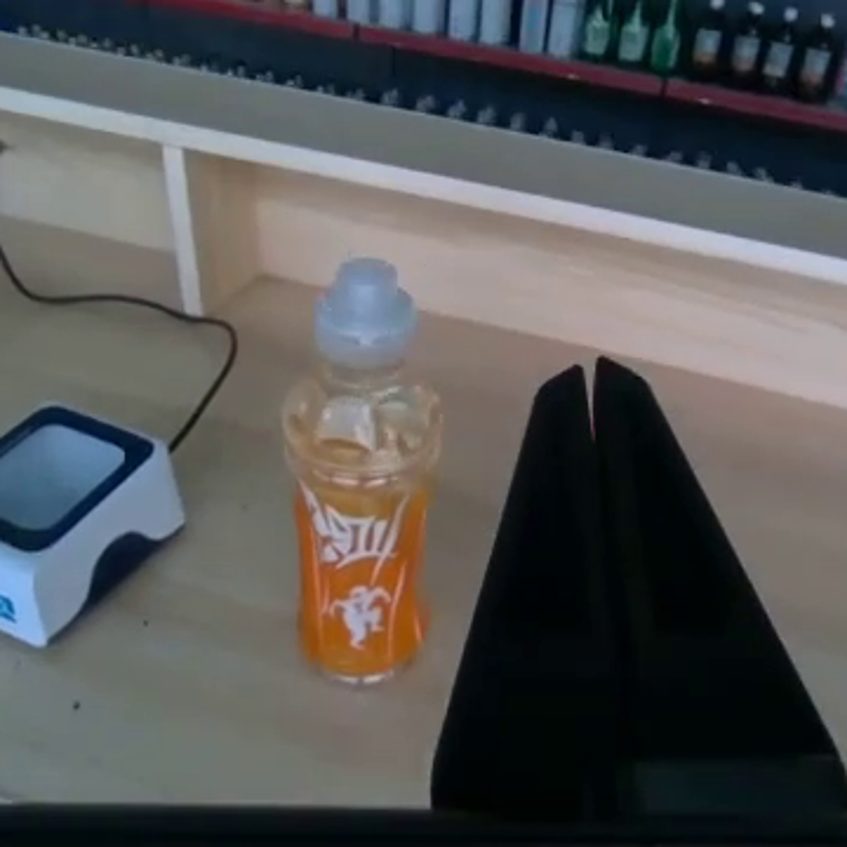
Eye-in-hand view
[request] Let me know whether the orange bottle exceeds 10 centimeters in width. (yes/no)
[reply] No.
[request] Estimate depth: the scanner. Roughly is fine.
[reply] I'd estimate 39 centimeters.
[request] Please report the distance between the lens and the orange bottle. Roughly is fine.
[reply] It's roughly 32 centimeters from the lens.
